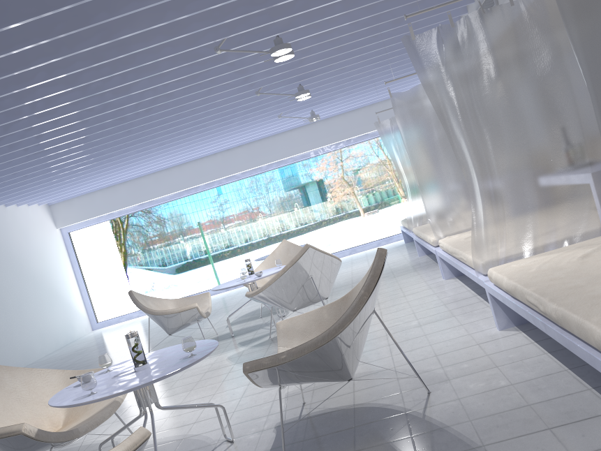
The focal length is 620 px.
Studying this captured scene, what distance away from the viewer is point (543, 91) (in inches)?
145

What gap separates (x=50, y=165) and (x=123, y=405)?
161 inches

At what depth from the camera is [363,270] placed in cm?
846

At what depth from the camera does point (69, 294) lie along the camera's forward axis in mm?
11196

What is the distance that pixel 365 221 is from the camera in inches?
502

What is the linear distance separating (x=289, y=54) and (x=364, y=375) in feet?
8.55

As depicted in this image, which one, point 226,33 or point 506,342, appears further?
point 226,33

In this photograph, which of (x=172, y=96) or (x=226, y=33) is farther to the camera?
(x=172, y=96)

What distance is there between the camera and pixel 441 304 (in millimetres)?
4920

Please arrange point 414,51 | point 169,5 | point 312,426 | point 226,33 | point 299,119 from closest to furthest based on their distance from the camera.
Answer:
point 312,426 → point 414,51 → point 169,5 → point 226,33 → point 299,119

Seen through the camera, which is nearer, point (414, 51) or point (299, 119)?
point (414, 51)

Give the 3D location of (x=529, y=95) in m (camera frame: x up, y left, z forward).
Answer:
(0.77, -1.37, 3.69)

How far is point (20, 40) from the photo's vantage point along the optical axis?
375cm

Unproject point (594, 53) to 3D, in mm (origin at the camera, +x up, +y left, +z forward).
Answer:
(423, -723, 1518)

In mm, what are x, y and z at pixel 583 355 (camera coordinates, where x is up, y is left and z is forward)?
(-453, -993, 2146)

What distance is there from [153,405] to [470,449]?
277 cm

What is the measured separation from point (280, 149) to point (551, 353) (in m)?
8.39

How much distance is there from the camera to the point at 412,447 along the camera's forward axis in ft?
8.12

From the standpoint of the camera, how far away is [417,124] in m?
5.90

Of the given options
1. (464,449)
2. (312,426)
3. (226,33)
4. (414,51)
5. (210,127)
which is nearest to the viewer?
(464,449)

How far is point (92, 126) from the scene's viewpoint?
662 cm

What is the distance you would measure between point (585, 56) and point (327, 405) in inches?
91.7

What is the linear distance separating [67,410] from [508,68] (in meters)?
3.28
